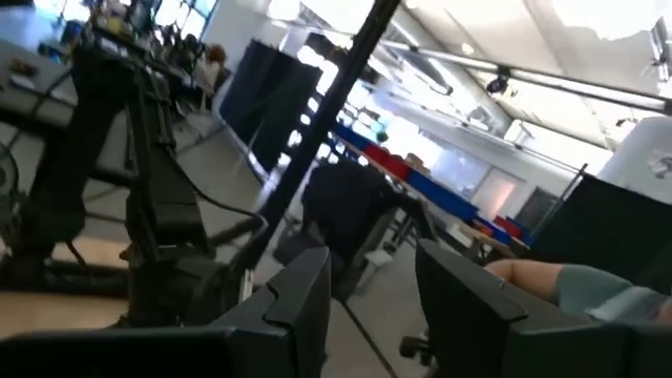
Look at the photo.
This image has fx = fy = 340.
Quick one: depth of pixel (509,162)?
5.00 m
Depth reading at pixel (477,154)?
5.14 m
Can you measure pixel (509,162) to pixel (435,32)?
2.15 m
